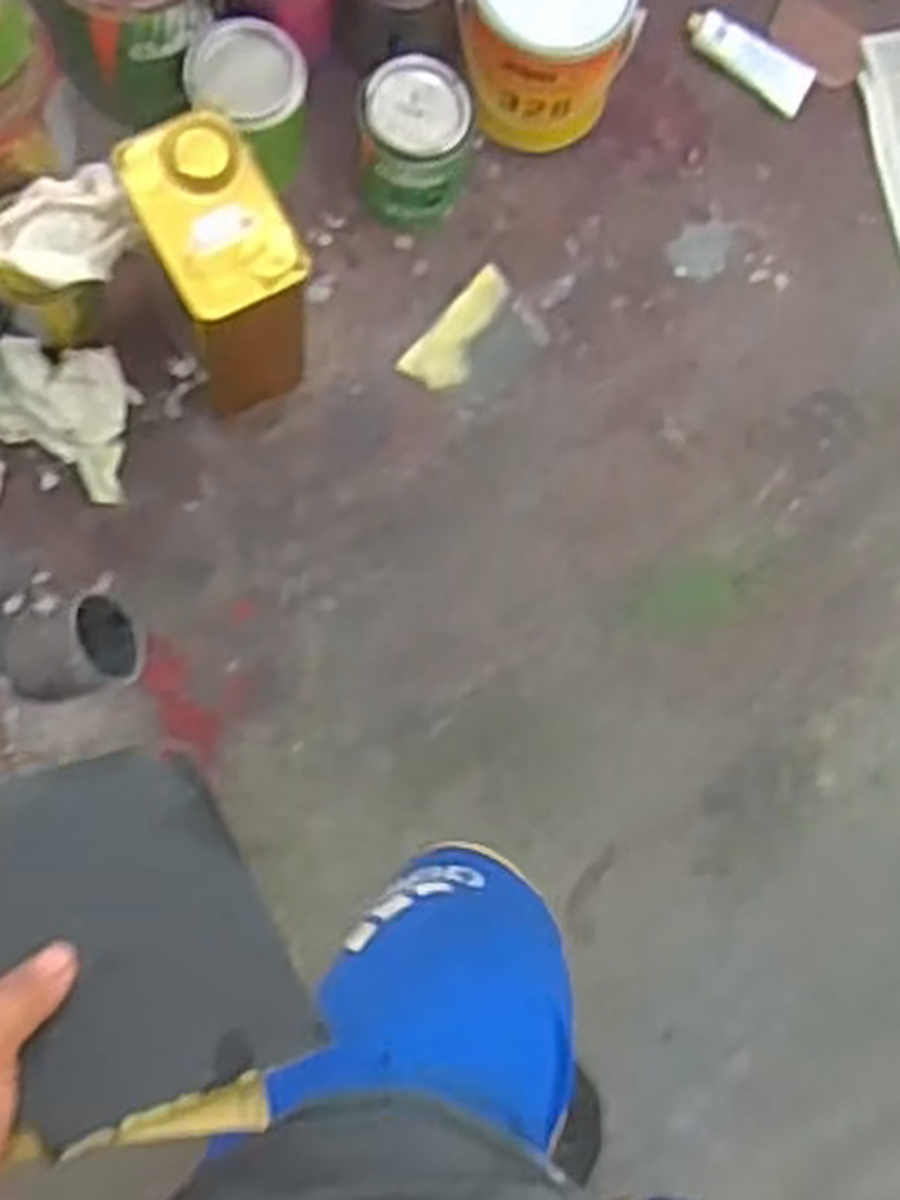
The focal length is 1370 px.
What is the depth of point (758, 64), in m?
1.427
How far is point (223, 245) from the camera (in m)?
1.159
